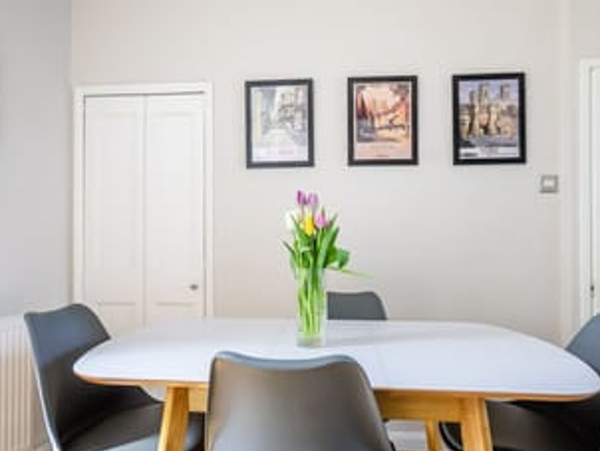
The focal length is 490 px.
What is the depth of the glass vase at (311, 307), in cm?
165.9
